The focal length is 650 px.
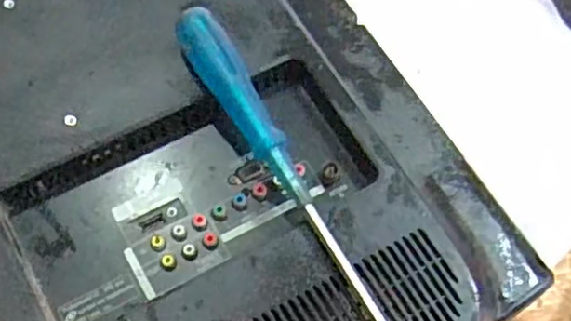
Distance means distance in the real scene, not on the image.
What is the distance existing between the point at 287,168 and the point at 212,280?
7.8 centimetres

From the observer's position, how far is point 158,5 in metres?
0.442

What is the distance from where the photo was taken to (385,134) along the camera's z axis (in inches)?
17.72

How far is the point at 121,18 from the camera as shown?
0.438 metres

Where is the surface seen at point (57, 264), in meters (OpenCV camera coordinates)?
(-0.135, 0.062, 0.375)

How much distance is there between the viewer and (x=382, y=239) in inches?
14.81

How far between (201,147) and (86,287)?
0.372 feet

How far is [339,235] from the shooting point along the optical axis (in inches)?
14.77

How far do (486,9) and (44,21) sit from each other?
35.1 centimetres

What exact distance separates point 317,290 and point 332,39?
20.5 cm

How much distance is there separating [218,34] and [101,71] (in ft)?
0.259

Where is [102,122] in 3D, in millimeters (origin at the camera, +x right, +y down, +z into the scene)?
(-113, -22, 407)

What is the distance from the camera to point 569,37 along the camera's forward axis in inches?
20.88

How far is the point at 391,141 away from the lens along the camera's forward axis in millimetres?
446

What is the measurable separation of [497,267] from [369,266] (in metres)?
0.085

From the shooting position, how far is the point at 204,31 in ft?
1.336

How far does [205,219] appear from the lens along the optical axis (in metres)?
0.394

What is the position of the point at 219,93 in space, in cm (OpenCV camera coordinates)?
(-4.0, -3.9, 39.7)
